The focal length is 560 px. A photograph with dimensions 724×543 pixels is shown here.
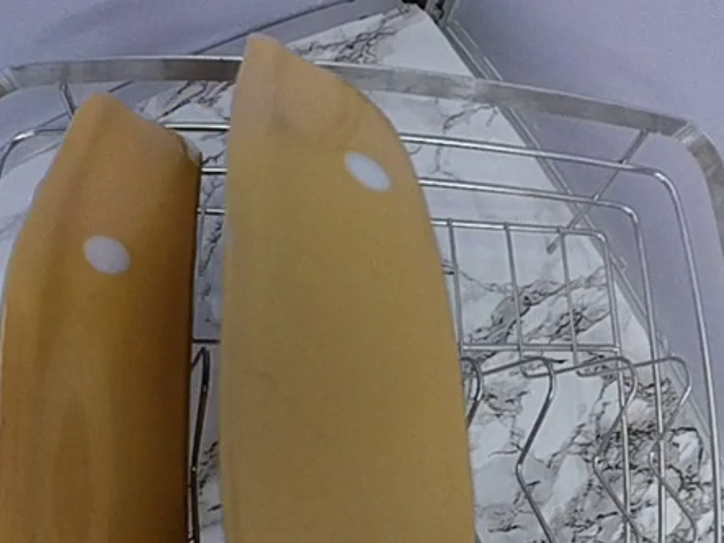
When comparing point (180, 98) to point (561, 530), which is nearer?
point (561, 530)

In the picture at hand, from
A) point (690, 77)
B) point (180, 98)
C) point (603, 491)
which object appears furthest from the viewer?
point (180, 98)

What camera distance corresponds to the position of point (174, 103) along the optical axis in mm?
301

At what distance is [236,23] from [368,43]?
84mm

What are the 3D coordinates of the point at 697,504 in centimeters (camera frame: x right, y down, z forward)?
(19.9, 13.4, 27.3)

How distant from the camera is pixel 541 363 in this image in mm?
285

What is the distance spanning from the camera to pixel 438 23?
385 millimetres

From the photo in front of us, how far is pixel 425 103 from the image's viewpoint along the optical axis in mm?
327

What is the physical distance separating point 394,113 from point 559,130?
0.347ft

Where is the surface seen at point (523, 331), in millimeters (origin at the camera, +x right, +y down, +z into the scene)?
(86, 31, 290)

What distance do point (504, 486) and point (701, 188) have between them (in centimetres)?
19.1

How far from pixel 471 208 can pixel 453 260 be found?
1.37 inches

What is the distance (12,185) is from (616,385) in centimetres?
35.7

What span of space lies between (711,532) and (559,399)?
138mm

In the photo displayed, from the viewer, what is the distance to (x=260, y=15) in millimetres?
332

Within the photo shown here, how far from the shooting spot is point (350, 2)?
0.360 metres

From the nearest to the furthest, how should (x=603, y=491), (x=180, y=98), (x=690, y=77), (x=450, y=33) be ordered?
(x=690, y=77)
(x=603, y=491)
(x=180, y=98)
(x=450, y=33)

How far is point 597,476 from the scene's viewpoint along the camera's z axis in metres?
0.270

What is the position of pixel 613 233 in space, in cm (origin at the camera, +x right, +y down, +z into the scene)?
(15.2, -2.5, 31.8)

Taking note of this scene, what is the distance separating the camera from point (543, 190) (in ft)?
1.050

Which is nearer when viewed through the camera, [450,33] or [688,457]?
[688,457]

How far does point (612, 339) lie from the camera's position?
29.7 centimetres

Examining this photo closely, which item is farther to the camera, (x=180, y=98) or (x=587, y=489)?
(x=180, y=98)
